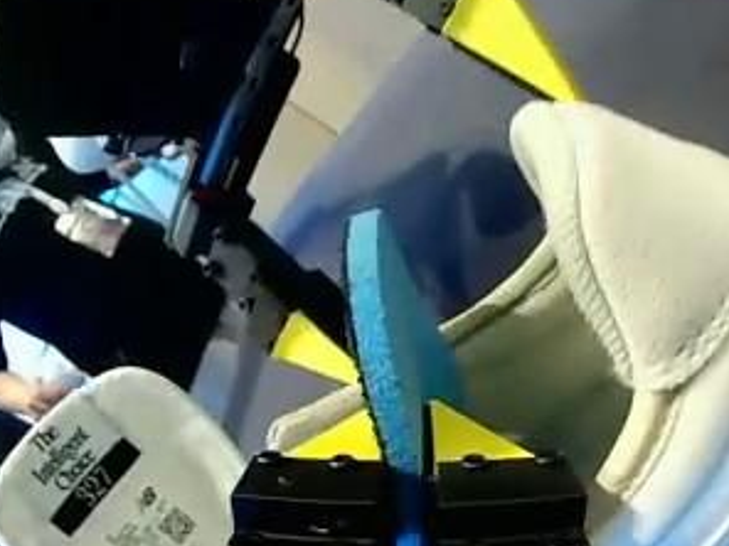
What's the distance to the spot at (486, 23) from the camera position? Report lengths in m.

0.103m

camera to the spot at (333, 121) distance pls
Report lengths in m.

1.937m

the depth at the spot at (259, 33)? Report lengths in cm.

14.6cm

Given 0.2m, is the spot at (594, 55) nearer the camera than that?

Nope

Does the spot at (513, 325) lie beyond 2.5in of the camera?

Yep

